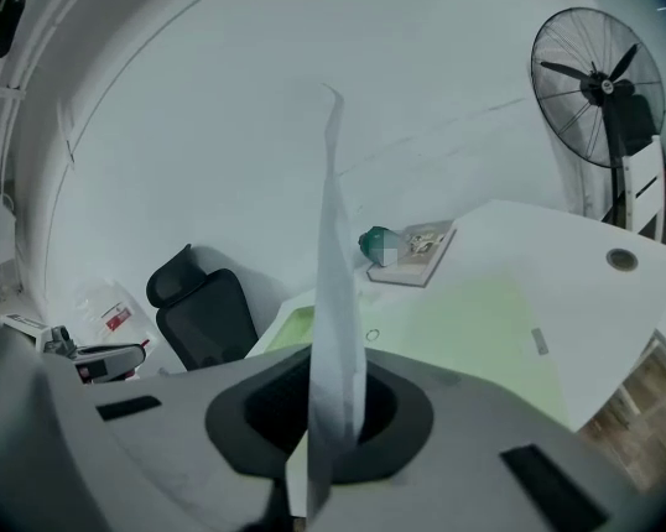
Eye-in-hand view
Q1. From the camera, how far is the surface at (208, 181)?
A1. 57.5 centimetres

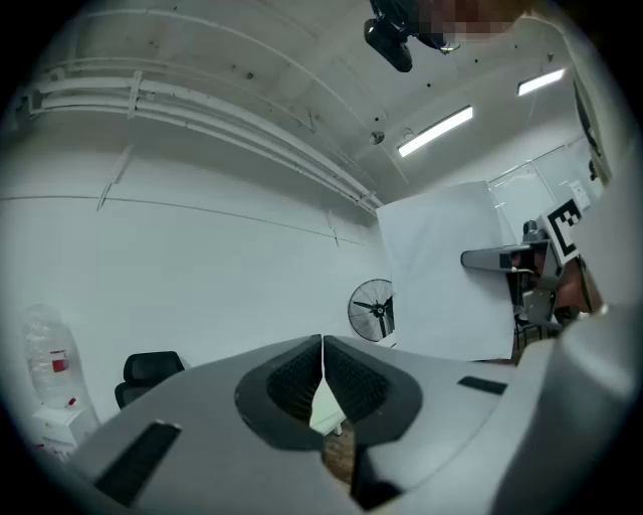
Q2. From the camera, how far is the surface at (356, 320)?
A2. 182.3 centimetres

